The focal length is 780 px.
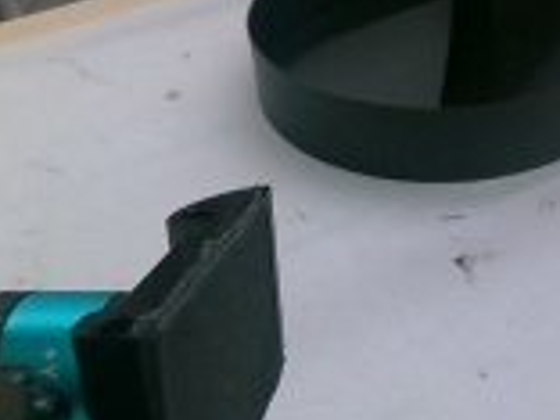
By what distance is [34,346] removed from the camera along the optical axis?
3.47 inches

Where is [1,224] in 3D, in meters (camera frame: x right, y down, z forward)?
(-0.089, 0.005, 0.286)

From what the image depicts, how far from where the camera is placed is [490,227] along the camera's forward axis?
0.244 meters

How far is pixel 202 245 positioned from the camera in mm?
93

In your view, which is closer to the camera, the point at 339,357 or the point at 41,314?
the point at 41,314

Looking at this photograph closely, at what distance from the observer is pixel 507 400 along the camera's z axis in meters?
0.192

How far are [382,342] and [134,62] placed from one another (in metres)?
0.203

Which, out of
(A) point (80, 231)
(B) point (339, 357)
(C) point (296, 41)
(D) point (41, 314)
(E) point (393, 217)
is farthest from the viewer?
(C) point (296, 41)

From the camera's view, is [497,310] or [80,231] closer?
[497,310]

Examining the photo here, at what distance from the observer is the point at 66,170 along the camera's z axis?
30.6 cm

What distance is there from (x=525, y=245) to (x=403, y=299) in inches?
1.73

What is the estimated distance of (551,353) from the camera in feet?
0.658

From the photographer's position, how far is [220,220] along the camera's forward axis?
9.9 cm

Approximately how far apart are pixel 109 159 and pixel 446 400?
16.6 centimetres

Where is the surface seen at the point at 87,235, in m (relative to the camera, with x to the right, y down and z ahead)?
(-0.060, 0.008, 0.275)

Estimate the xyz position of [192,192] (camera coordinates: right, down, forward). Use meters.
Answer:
(-0.028, -0.006, 0.284)

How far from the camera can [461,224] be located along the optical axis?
0.248 metres

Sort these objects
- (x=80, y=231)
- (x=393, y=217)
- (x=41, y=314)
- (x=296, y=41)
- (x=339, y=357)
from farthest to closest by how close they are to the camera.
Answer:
(x=296, y=41) → (x=80, y=231) → (x=393, y=217) → (x=339, y=357) → (x=41, y=314)

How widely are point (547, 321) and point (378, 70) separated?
156 millimetres

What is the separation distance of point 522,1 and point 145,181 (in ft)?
0.494

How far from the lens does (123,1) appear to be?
1.489 feet

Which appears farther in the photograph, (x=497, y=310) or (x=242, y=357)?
(x=497, y=310)
